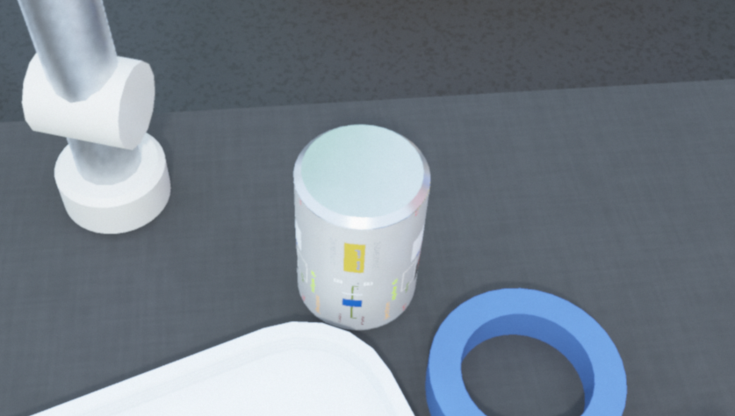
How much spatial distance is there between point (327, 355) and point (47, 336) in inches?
6.59

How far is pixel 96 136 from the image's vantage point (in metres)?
0.520

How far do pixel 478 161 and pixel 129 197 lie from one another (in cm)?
24.1

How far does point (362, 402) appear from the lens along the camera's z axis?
51.7cm

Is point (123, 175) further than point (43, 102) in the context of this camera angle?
Yes

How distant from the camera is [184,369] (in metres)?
0.503

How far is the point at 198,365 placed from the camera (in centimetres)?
50.6

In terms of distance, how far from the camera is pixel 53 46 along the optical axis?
47.5 centimetres

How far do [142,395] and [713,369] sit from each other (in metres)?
0.336

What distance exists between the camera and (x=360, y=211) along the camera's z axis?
0.467 meters

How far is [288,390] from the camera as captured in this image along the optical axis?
1.704ft

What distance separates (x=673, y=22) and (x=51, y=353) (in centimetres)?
152.4

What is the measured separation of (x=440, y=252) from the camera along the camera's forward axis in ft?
1.930

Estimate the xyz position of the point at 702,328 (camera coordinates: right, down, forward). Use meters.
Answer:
(0.208, 0.075, 0.560)

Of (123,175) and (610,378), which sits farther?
(123,175)

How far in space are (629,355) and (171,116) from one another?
35.6 cm

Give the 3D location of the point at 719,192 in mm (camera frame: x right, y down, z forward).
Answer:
(246, -11, 630)

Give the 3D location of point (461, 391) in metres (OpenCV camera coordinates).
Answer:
(0.052, 0.102, 0.500)

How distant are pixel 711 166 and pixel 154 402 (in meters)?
0.415

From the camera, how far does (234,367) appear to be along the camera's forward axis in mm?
525
